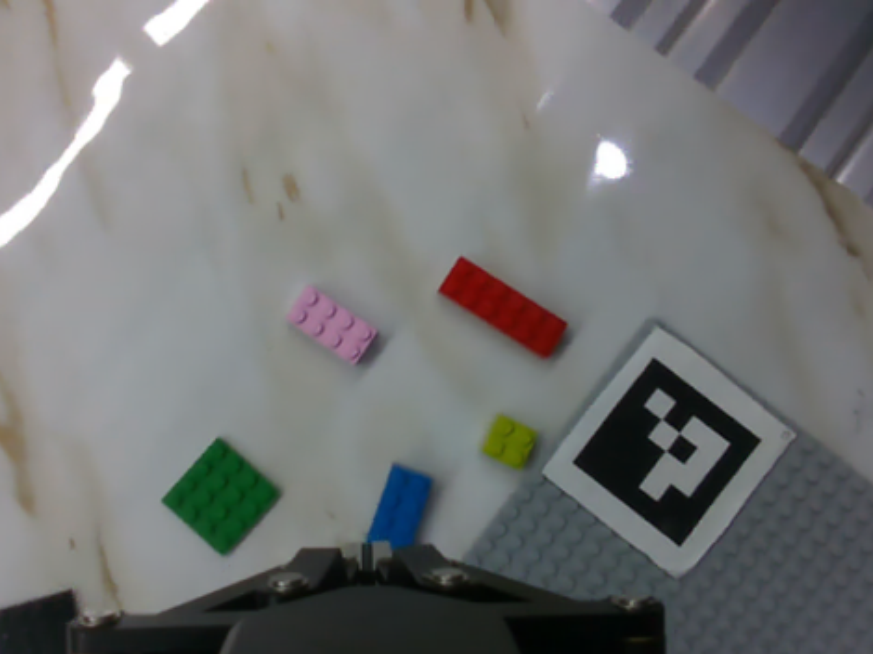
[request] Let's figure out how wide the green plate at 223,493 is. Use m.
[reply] 0.032 m
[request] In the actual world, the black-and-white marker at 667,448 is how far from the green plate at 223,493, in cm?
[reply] That's roughly 16.9 cm.
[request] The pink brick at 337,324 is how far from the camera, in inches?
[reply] Estimated at 12.4 in.
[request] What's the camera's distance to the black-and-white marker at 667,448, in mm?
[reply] Its depth is about 317 mm.
